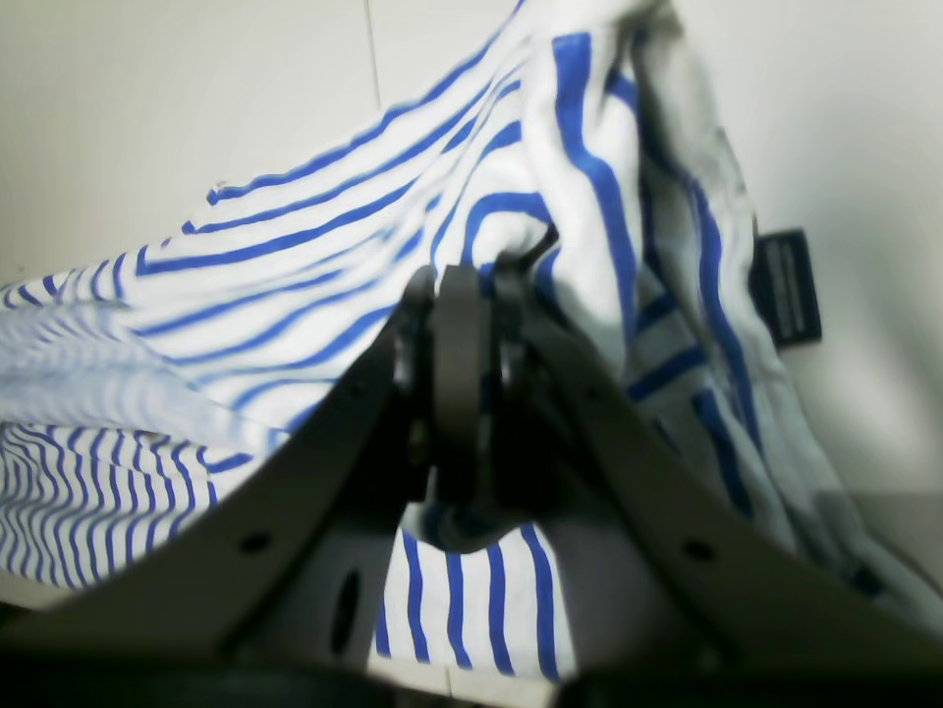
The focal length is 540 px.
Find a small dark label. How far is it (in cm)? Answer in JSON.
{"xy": [780, 278], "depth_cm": 16.0}
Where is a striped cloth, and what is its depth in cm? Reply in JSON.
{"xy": [260, 291], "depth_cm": 23.6}
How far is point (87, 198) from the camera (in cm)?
34.0
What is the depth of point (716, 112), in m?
0.166
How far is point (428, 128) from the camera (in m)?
0.210
